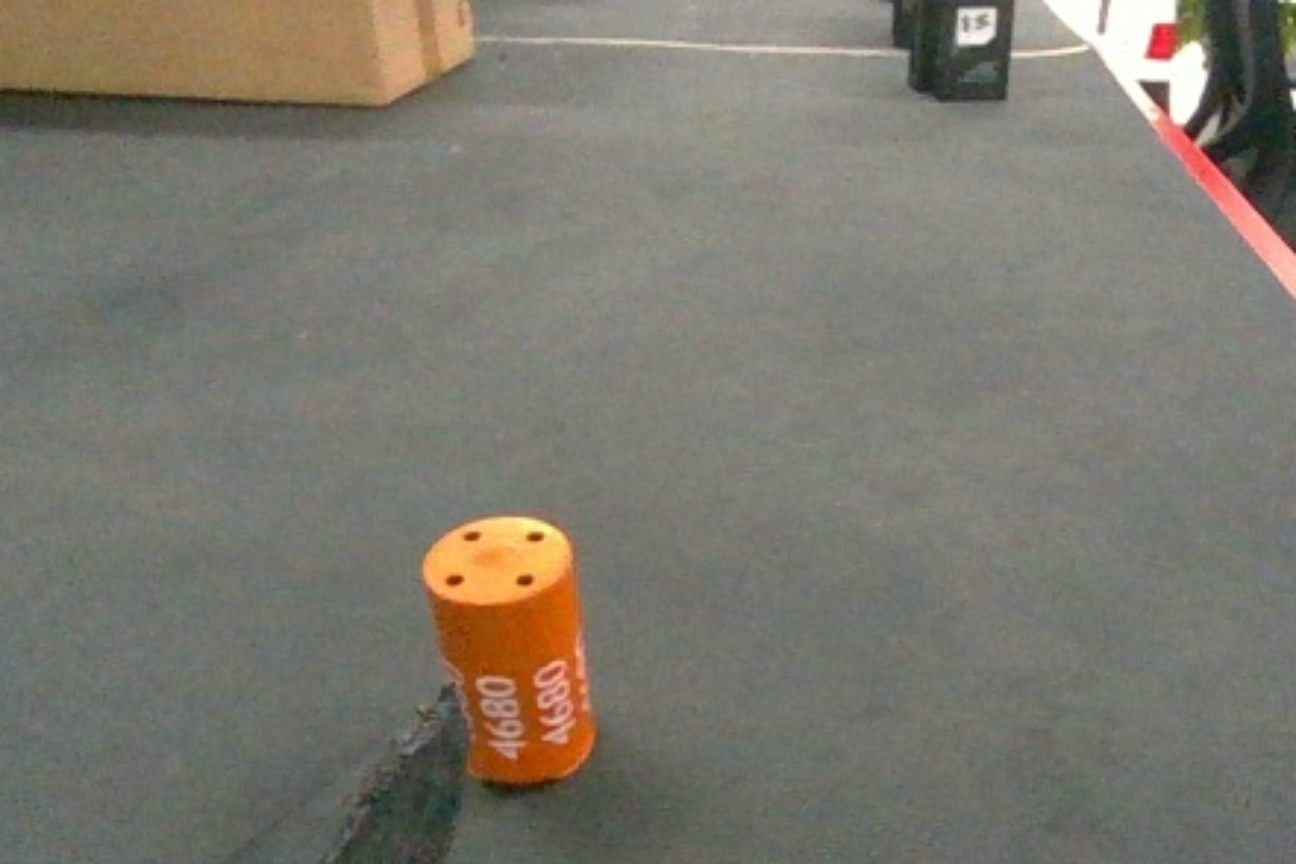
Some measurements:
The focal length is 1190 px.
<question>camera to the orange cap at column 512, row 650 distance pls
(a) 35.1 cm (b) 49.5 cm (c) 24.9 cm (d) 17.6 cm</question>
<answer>(a)</answer>
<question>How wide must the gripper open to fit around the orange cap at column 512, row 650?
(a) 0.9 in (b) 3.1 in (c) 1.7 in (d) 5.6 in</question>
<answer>(c)</answer>
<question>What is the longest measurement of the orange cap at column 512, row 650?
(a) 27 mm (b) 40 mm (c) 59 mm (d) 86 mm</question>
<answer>(d)</answer>
